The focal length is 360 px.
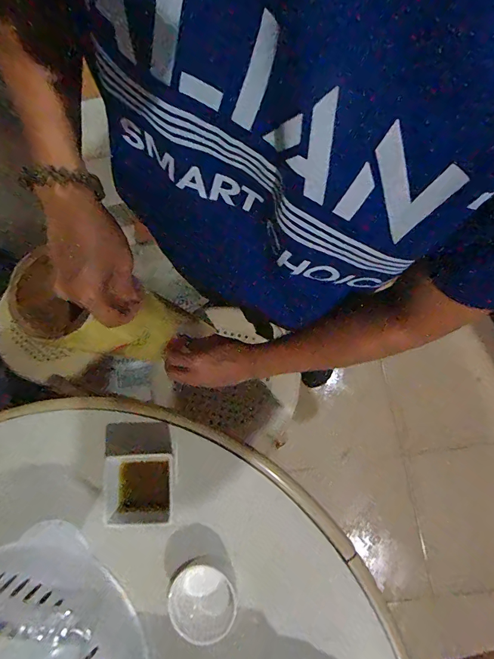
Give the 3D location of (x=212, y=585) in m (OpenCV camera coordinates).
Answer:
(-0.043, 0.315, 0.442)

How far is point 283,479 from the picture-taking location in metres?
0.48

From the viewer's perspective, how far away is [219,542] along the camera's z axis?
45.7 centimetres

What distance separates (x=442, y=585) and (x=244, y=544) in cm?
83.0

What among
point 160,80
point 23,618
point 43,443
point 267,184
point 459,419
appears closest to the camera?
point 160,80

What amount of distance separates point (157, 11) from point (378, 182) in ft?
0.40

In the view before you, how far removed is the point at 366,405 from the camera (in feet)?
4.27

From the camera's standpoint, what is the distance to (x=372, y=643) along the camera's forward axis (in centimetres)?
42.3

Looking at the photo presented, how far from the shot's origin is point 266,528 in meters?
0.46

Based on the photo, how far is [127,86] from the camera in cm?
19.0

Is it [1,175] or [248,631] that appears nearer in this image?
[248,631]

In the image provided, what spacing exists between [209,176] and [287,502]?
412mm

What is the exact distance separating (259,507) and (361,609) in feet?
0.53

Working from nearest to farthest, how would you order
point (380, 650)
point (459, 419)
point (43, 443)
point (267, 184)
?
point (267, 184)
point (380, 650)
point (43, 443)
point (459, 419)

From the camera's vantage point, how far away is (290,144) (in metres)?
0.17

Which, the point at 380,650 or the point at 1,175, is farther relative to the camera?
the point at 1,175

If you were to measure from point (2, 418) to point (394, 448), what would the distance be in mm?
1119

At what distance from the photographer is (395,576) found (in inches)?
39.30

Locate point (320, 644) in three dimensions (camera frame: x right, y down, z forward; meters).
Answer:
(0.088, 0.377, 0.431)

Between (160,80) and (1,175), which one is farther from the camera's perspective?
(1,175)

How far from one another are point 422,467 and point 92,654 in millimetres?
1059

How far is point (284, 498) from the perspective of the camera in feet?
1.55

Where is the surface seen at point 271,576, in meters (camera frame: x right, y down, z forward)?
(0.031, 0.310, 0.451)
